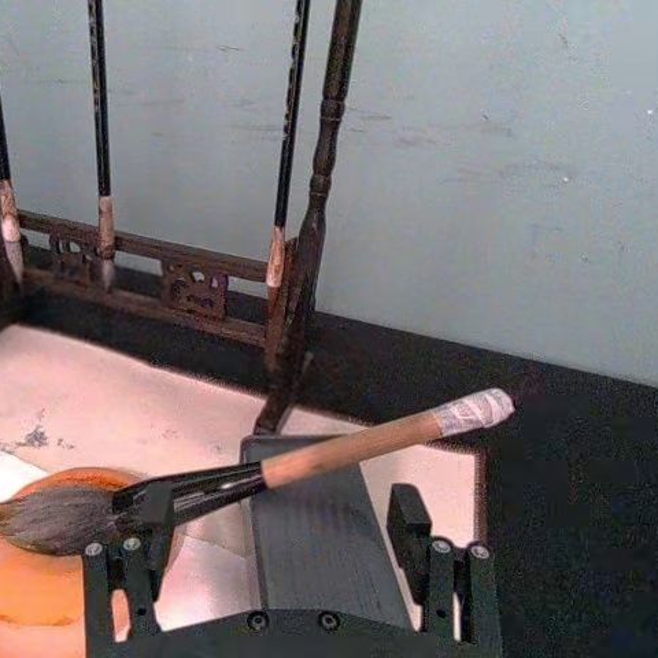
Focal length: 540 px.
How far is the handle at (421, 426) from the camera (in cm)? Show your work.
True span: about 11.4 cm
Opposite edges: (264, 472), (511, 401)
Span in the image = sqrt((511 - 264)^2 + (472 - 401)^2) = 257 px
Depth = focal length * true span / span in the image = 540 * 11.4 / 257 = 24.0 cm
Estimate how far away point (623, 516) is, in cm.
32.2
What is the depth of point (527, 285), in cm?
45.1
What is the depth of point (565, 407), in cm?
41.3
